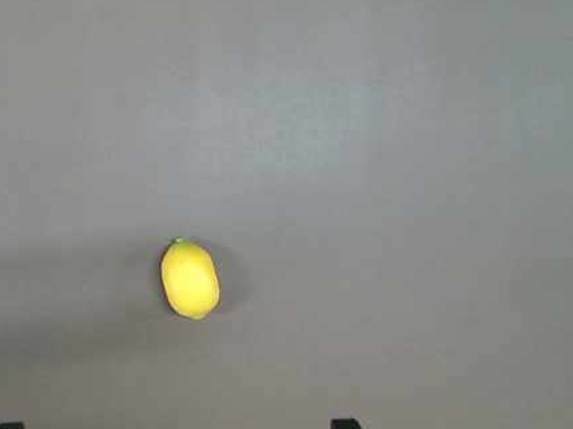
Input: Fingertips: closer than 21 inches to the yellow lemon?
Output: yep
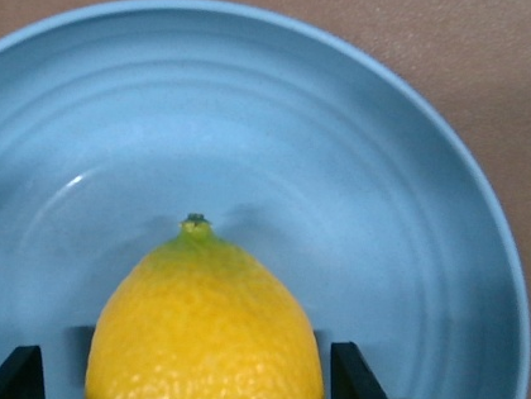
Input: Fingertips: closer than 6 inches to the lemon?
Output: yep
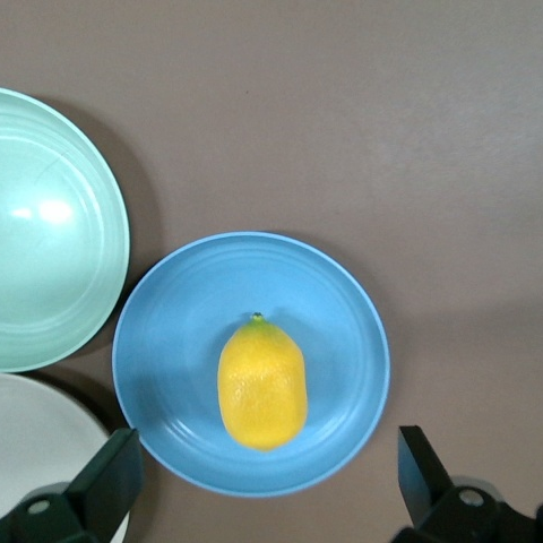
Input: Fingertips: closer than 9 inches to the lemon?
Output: yep
